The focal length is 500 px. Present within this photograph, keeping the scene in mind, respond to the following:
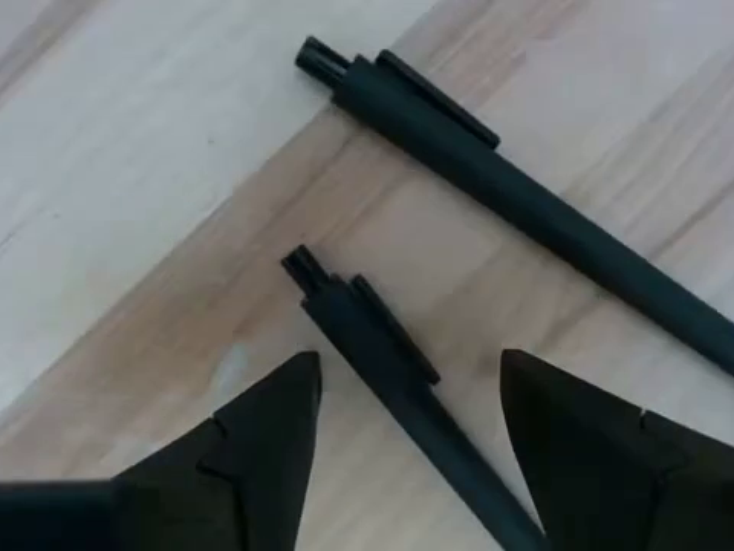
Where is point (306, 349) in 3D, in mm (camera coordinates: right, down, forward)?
(-12, 15, 101)

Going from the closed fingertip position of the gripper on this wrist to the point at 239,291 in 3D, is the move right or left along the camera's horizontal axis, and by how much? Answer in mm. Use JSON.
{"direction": "left", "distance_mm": 34}

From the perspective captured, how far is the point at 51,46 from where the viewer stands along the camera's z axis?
0.086 metres

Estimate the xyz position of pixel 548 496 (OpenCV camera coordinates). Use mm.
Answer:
(31, 37, 83)

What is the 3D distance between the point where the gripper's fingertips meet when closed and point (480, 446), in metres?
0.024

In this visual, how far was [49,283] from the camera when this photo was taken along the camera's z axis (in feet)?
0.310

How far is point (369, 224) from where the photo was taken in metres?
0.097

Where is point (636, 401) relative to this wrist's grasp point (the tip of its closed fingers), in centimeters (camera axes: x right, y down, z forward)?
(5.2, 0.8, 0.1)

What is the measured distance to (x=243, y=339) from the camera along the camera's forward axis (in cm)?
10.0

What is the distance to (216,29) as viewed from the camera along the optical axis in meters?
0.088

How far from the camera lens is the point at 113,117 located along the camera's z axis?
0.294 feet

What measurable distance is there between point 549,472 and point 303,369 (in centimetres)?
4.6

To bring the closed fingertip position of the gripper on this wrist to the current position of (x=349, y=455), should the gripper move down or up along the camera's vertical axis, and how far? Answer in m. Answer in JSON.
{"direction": "down", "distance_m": 0.019}

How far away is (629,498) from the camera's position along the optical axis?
0.062m

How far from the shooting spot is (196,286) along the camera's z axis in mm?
97

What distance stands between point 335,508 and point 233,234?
6.4 cm

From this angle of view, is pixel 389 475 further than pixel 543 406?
Yes

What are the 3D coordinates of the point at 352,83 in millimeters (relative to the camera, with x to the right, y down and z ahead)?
(-3, -34, 89)

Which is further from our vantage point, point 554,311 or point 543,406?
point 554,311

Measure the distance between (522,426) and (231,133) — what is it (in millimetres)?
77

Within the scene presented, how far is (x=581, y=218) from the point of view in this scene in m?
0.098

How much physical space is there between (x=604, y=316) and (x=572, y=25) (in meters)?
0.058

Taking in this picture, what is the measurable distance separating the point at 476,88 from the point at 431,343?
5.1 centimetres
